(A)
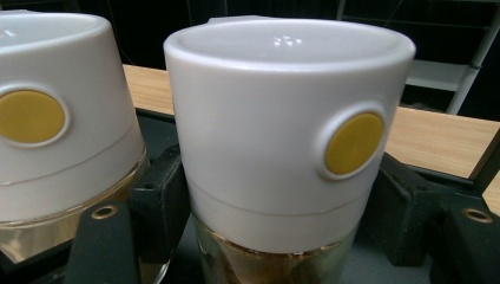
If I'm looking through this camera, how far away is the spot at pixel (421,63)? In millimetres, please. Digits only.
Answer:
1449
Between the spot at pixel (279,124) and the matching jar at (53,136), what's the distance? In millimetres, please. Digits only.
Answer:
61
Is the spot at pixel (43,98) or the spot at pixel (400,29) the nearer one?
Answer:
spot at pixel (43,98)
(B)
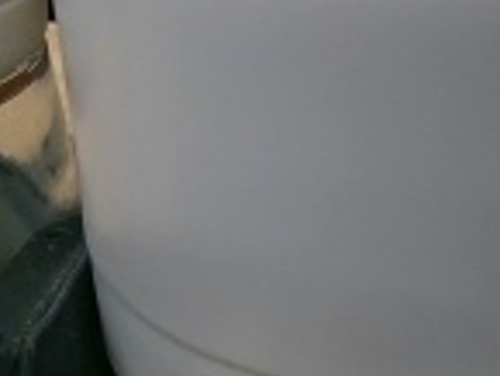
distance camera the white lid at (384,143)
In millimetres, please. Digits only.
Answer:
41
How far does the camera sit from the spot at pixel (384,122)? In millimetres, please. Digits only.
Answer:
41
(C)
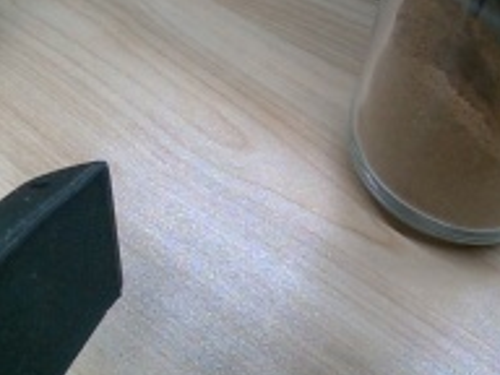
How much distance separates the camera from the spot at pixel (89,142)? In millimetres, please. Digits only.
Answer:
156
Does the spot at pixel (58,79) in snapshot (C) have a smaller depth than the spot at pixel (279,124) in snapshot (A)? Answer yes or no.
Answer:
no
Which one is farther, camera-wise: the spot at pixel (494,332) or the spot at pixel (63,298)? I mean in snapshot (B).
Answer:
spot at pixel (63,298)
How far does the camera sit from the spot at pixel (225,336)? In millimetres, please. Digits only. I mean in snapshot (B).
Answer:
54
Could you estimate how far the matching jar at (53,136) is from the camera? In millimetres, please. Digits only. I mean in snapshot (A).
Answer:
67
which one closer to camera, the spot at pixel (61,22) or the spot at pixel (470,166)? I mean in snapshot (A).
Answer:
spot at pixel (61,22)
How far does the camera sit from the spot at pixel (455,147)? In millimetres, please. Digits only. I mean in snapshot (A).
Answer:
275
